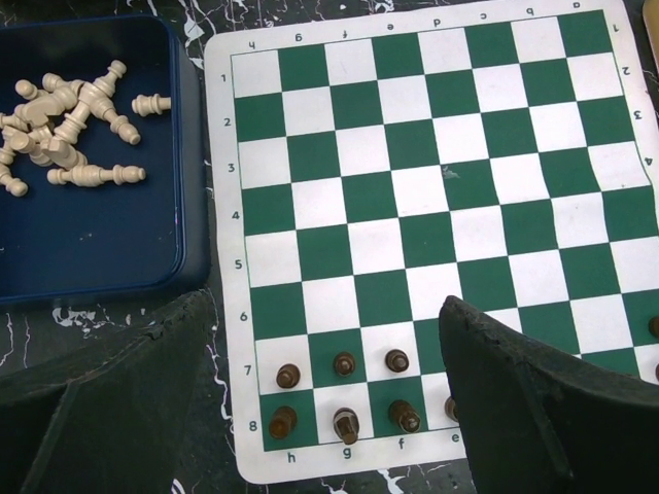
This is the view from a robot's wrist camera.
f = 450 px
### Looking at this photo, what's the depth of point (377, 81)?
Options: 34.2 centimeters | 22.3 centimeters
34.2 centimeters

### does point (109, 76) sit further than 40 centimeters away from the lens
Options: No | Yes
No

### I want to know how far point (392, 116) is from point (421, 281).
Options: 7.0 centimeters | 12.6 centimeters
12.6 centimeters

